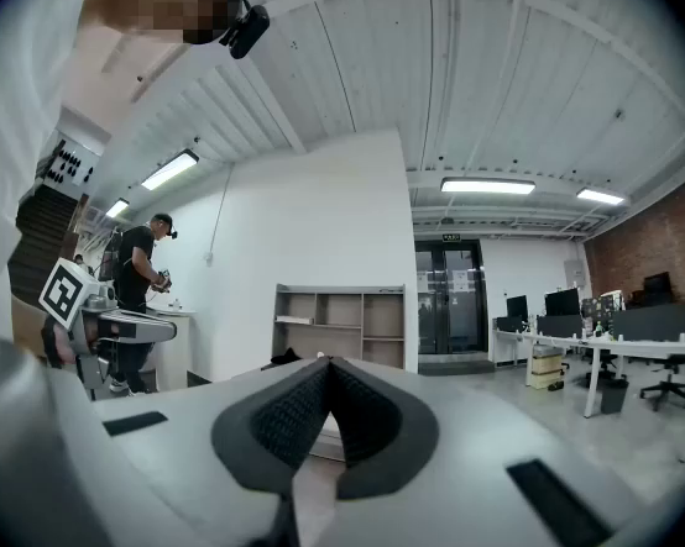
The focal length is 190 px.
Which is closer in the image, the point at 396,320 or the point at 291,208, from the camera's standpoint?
the point at 396,320

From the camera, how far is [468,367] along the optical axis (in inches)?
120.81

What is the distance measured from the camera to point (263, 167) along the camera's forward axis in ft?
6.15

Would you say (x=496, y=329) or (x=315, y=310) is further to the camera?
(x=496, y=329)

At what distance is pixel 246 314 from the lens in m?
1.51

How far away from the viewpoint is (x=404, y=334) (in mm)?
1074

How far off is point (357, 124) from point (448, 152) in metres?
1.16

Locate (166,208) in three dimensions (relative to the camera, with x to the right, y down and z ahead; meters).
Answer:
(-3.041, -1.132, 2.350)

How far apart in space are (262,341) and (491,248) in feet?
15.48

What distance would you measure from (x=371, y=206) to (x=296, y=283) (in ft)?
2.84

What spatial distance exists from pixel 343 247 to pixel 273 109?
139.3 centimetres

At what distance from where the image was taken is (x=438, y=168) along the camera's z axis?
2.17m

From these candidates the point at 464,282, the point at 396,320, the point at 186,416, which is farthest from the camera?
the point at 464,282

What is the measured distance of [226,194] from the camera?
6.345 ft

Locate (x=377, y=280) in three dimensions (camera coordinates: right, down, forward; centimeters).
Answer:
(25.1, 5.3, 131.3)

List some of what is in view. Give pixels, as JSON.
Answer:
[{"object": "ribbed white ceiling", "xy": [489, 69]}]

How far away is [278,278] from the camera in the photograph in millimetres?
1505

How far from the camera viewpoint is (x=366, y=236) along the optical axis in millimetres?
1399
